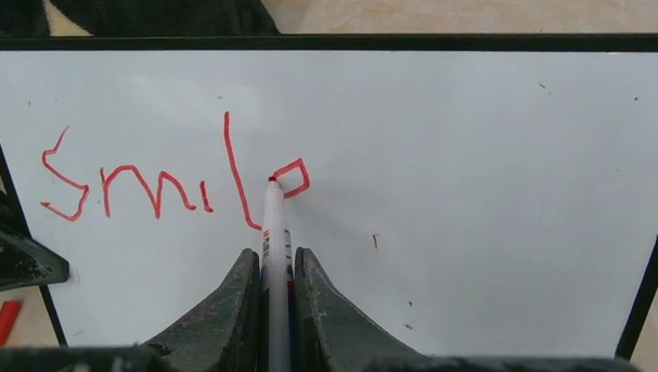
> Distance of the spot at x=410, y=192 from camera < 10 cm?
no
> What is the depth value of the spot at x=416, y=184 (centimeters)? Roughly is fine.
19 cm
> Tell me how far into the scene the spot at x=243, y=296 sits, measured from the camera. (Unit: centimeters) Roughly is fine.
10 cm
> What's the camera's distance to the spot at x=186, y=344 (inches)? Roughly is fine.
3 in
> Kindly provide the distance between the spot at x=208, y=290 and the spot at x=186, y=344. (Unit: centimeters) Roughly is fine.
17 cm
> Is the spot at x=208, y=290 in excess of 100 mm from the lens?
yes
